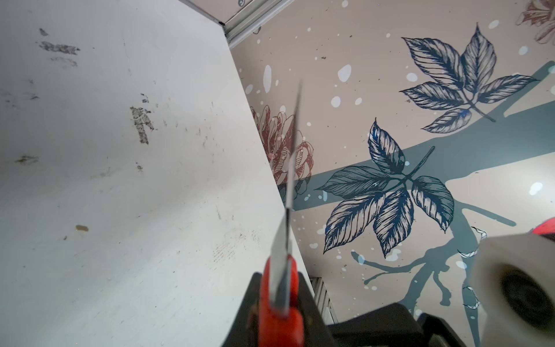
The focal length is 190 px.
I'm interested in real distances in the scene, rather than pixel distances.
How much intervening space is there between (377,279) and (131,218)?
1.950 feet

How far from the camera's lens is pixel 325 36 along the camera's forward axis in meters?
0.459

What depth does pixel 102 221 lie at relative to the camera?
189 millimetres

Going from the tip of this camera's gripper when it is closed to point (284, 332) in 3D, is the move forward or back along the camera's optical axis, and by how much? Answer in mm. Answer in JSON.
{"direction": "back", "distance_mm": 33}

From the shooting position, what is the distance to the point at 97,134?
204 millimetres

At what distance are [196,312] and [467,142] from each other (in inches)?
21.71

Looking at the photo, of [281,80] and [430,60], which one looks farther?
[281,80]

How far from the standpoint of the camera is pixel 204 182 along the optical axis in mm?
311

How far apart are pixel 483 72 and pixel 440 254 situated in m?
0.368

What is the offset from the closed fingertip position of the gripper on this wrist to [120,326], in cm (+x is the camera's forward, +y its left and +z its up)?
(8.8, 14.5, -8.7)

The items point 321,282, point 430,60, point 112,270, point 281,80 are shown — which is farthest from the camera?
point 321,282

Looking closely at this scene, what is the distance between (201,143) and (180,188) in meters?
0.085

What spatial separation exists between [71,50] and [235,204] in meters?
0.274

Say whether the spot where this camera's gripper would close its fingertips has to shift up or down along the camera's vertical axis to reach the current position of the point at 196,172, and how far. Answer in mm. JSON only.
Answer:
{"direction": "up", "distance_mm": 47}

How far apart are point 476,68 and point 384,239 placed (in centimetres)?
38.7

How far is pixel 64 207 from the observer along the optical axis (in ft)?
0.556

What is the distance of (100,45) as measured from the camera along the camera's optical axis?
0.228 meters

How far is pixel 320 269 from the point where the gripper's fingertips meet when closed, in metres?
0.587

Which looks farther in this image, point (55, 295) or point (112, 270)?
point (112, 270)

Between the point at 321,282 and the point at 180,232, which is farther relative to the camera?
the point at 321,282

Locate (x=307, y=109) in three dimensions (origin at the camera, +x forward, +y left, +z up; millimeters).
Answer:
(512, -83, 146)

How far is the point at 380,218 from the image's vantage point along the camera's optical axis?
496 millimetres

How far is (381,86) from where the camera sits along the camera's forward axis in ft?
1.413

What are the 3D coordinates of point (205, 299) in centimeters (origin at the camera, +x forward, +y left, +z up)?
(26.2, 9.5, -16.3)

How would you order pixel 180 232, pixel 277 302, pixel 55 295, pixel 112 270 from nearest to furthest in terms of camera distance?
pixel 277 302 < pixel 55 295 < pixel 112 270 < pixel 180 232

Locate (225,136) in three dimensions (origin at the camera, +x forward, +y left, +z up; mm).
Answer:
(384, 101, 60)

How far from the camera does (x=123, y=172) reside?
216mm
